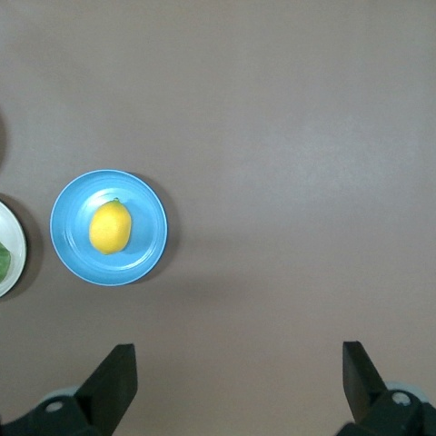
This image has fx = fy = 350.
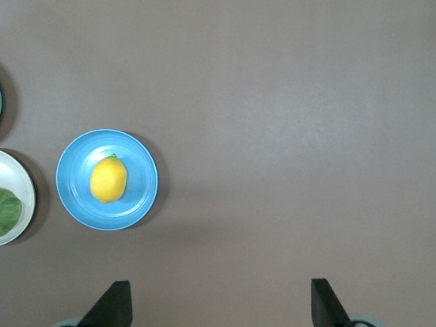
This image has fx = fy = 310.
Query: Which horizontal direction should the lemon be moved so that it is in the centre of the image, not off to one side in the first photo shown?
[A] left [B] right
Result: [B]
